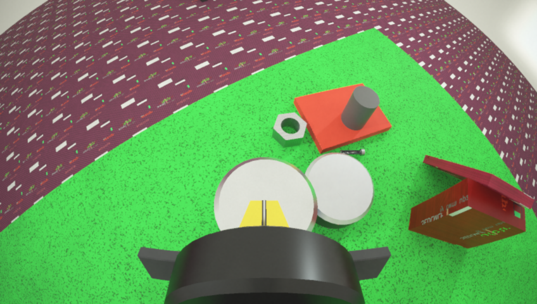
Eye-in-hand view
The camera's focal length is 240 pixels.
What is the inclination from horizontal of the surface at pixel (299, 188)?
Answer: ~0°
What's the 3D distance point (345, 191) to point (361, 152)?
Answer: ~81 mm
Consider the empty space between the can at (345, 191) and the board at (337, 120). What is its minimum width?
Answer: ~14 mm
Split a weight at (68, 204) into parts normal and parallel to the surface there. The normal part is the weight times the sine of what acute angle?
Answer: ~90°
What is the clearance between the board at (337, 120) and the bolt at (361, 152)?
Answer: ~6 mm
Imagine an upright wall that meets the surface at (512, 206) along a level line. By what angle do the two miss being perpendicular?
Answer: ~0°
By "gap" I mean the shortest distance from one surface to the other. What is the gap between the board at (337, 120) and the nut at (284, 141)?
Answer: ~7 mm
